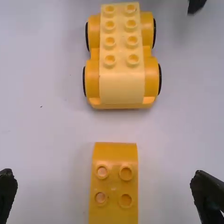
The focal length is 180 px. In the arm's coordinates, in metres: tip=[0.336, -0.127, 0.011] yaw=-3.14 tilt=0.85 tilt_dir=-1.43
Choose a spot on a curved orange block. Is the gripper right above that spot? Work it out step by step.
Curved orange block: pixel (114, 182)
Going straight down, the gripper lands at: (109, 181)
Offset right in the image ≈ 0.004 m
Offset up in the image ≈ -0.001 m
Image right, in the arm's axes = (cos(yaw), sin(yaw)) = (cos(-3.14), sin(-3.14)) = (-1.000, -0.002)
Image up, in the arm's axes = (-sin(yaw), cos(yaw)) = (0.002, -1.000)
Move = offset right × image right + offset up × image up = 0.004 × (-1.000, -0.002) + (-0.001) × (0.002, -1.000) = (-0.004, 0.001) m
New position = tip + move = (0.336, -0.127) + (-0.004, 0.001) = (0.332, -0.126) m
Length of the move = √((-0.004)² + 0.001²) = 0.004 m
Lined up (within 0.02 m)? 0.004 < 0.02, so yes
